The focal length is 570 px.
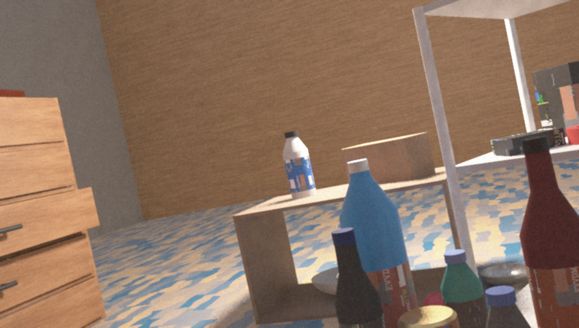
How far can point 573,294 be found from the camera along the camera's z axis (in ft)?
2.136

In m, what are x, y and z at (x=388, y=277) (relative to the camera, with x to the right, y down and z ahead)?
(0.140, 0.160, 0.800)

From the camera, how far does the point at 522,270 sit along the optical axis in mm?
1129

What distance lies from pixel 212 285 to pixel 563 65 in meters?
1.120

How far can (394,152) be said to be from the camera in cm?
115.5

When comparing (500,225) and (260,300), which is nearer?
(260,300)

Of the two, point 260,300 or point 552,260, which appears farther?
point 260,300

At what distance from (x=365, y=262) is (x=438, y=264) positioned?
0.618 meters

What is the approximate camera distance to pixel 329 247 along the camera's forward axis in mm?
1860

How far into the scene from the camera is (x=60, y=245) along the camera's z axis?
1424 millimetres

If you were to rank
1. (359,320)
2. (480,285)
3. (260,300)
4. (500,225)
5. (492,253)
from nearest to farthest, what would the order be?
(359,320), (480,285), (260,300), (492,253), (500,225)

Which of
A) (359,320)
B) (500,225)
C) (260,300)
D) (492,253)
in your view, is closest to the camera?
(359,320)

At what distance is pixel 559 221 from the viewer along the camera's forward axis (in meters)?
0.655

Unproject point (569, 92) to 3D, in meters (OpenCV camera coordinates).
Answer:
(0.480, -0.122, 0.972)

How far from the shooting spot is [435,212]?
2.090m

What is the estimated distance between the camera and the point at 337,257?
2.415 feet

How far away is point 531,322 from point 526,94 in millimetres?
487

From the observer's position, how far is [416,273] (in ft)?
4.250

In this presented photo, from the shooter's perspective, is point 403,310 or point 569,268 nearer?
point 569,268

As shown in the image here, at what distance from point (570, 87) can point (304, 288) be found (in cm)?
74.2

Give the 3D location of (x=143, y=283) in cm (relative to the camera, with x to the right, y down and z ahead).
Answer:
(-49.7, 40.7, 192.4)

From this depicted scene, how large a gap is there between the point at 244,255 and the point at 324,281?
238 mm

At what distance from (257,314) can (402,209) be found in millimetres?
1276
